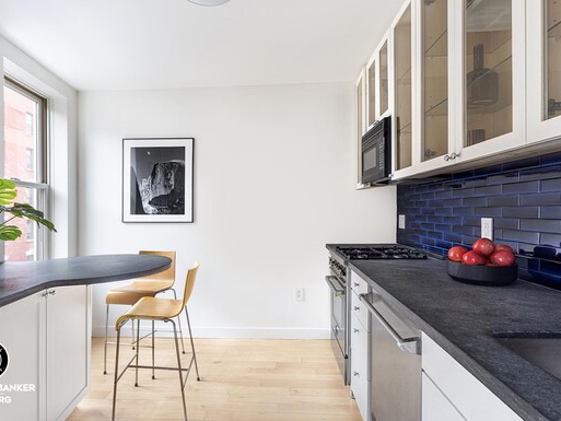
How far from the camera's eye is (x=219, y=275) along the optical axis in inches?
120

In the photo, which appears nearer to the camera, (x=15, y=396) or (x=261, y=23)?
(x=15, y=396)

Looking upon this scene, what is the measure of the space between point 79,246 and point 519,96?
351 cm

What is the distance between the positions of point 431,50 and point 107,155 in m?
2.89

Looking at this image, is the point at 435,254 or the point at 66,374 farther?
the point at 435,254

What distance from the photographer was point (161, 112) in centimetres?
303

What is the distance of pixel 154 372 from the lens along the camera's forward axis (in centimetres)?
237

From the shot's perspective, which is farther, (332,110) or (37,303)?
(332,110)

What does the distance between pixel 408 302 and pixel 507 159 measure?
2.51 feet

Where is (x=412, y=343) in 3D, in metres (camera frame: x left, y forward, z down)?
(-0.43, 1.07, 0.44)

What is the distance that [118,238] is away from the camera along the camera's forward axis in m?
3.04

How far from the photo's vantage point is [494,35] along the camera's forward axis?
1.18 metres

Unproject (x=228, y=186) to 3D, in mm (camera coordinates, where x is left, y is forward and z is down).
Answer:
(528, 3037, -239)

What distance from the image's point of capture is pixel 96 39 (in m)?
2.12

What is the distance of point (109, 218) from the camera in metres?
3.03

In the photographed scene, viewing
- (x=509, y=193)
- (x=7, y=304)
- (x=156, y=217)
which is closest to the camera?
(x=7, y=304)

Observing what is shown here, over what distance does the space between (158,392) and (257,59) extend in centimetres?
262

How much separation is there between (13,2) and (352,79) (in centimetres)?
260

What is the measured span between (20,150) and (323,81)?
278cm

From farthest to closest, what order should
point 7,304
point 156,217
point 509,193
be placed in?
point 156,217, point 509,193, point 7,304

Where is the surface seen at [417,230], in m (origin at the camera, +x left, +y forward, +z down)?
(-1.10, 2.61, 0.16)

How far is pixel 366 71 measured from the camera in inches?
103

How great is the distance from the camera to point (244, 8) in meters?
1.84
